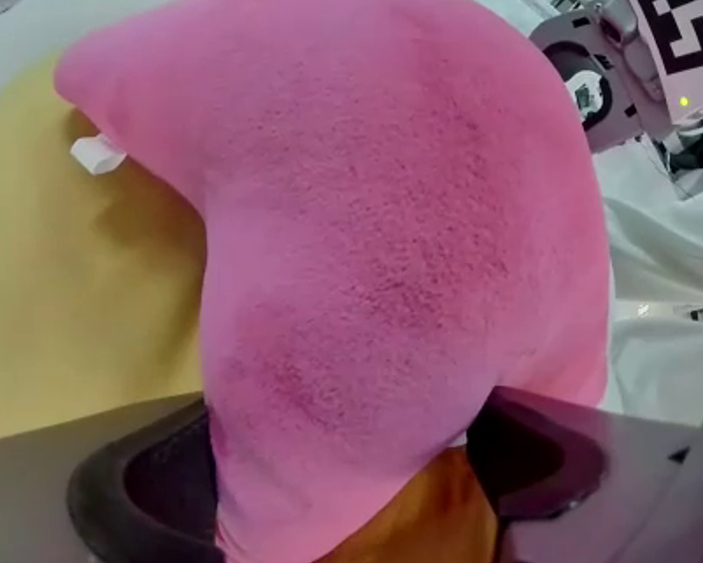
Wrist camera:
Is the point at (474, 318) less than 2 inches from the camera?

no

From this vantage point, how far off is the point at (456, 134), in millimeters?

The depth is 64 millimeters.

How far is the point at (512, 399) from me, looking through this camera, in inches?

3.0 inches.

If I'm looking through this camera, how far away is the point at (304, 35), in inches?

2.2 inches from the camera.

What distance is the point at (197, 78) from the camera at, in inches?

About 2.5 inches.

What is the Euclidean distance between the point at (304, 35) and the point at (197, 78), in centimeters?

It comes to 3.6 centimeters.

